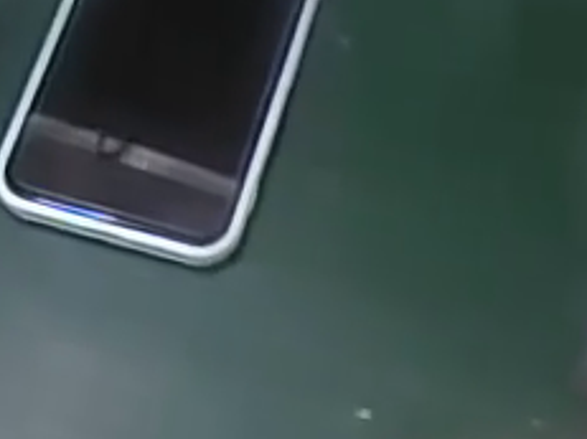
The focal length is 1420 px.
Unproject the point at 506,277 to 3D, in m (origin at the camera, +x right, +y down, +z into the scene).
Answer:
(0.061, 0.017, 0.409)

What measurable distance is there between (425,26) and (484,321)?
9.4 cm

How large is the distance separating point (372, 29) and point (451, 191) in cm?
5.6

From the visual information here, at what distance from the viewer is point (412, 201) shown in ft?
1.370

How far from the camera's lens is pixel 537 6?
1.436ft

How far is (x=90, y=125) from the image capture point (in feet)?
1.346

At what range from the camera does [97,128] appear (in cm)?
41.0

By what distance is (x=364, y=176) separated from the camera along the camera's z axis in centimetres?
41.9

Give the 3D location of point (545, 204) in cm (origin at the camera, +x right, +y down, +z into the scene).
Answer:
(7.4, -0.5, 41.9)

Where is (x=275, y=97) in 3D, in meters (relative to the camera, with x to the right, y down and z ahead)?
(-0.005, -0.036, 0.420)

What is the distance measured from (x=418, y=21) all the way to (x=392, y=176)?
0.167ft

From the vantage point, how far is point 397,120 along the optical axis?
42.6 centimetres

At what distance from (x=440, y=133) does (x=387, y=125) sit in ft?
0.053

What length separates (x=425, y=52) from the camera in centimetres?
43.2

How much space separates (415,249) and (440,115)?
0.146 feet

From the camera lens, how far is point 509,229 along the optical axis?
0.416 m

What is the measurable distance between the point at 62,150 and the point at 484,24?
134mm

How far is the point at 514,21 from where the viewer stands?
0.437 m
